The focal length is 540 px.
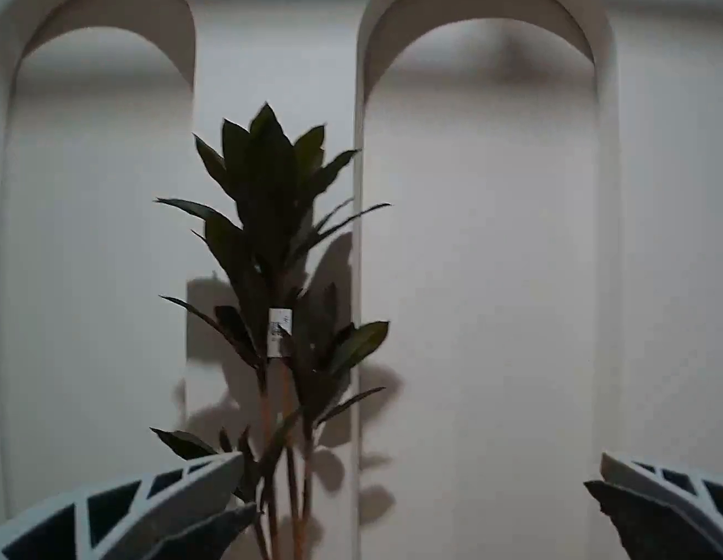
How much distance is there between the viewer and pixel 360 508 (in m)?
1.733

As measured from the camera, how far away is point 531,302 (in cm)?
170.5

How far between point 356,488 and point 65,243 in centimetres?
127.4

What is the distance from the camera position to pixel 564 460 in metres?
1.668

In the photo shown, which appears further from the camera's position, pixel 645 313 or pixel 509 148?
pixel 509 148

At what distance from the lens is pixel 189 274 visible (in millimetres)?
1630

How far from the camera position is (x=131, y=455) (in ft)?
5.862

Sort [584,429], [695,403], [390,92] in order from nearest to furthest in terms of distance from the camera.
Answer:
[695,403] → [584,429] → [390,92]

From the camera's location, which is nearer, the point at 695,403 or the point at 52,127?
the point at 695,403

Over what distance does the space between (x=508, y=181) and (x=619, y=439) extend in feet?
2.933

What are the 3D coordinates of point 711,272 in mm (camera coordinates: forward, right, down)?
(1479, 1055, -31)

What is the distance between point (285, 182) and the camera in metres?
1.314

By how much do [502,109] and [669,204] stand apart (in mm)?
621

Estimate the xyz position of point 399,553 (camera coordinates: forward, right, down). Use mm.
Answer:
(1711, 110, 915)

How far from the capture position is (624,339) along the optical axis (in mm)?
1498

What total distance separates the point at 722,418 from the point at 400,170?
1295mm

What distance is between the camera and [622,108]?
1.527 meters

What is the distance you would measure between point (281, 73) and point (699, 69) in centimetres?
128.8

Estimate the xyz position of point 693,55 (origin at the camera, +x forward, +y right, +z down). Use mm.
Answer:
(1512, 1020, -715)

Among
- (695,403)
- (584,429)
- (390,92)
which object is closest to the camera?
(695,403)

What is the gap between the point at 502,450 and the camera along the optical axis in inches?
66.65

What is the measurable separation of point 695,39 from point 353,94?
3.573ft
